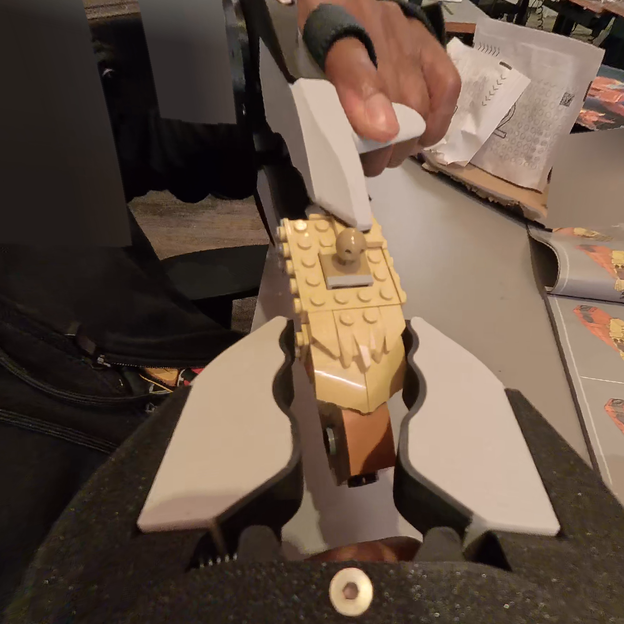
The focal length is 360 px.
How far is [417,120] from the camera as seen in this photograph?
6.09 inches

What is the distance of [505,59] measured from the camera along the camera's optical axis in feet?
1.374

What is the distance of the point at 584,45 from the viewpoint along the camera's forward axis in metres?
0.344

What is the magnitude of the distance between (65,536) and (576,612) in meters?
0.080

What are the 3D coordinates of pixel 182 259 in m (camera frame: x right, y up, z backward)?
(-0.170, 0.066, -0.515)

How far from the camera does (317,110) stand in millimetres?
133

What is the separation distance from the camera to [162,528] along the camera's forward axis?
0.199ft

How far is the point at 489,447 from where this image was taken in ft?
0.230

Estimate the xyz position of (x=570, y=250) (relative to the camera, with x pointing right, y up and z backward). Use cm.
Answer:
(23.4, 5.3, -30.2)

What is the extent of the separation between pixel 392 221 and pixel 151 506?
384 millimetres

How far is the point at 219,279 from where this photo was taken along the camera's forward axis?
48.7cm

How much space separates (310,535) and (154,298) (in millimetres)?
197

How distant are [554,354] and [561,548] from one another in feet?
0.871

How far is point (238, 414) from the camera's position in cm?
8.4

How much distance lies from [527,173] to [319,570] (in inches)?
20.08

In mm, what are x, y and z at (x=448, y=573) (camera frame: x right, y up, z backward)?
(20, -38, -46)

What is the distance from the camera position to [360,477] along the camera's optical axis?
4.53 inches
